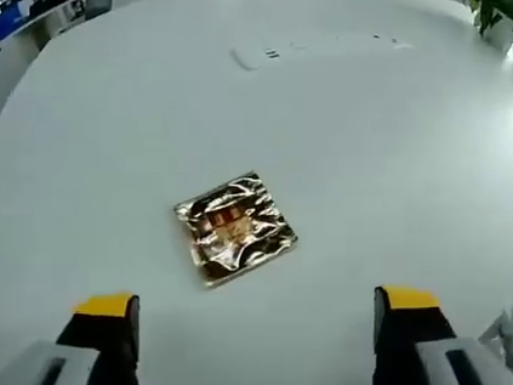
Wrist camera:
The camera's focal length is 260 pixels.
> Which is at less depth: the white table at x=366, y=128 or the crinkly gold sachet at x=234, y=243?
The crinkly gold sachet, by the look of it.
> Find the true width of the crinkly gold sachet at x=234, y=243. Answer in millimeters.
Maybe 61 millimeters.
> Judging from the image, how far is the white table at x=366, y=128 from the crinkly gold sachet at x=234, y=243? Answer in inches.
roughly 6.1 inches
